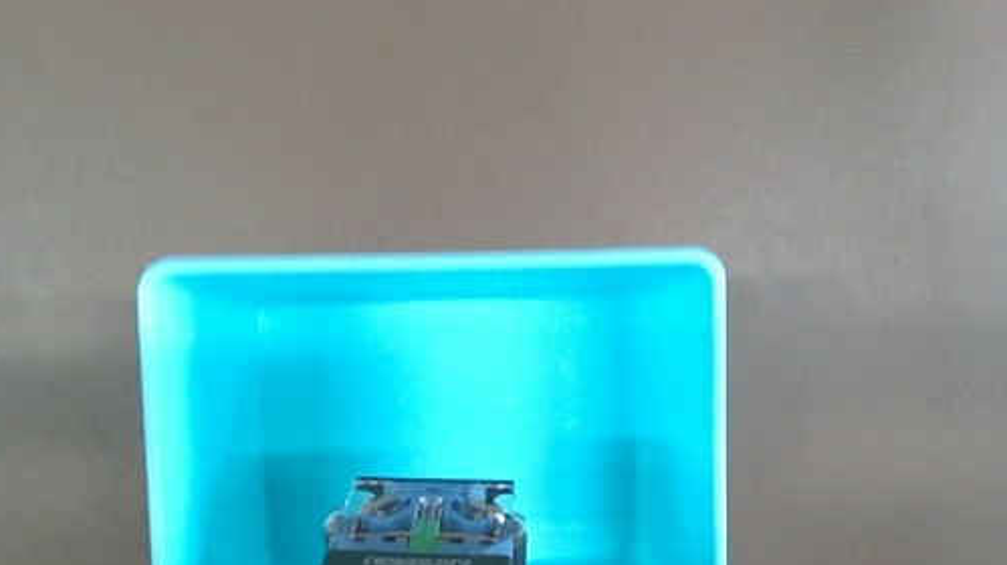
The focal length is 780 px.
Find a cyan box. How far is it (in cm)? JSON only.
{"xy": [562, 374], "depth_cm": 26.1}
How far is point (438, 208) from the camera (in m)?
0.256
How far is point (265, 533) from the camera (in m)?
0.261
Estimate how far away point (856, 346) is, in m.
0.260
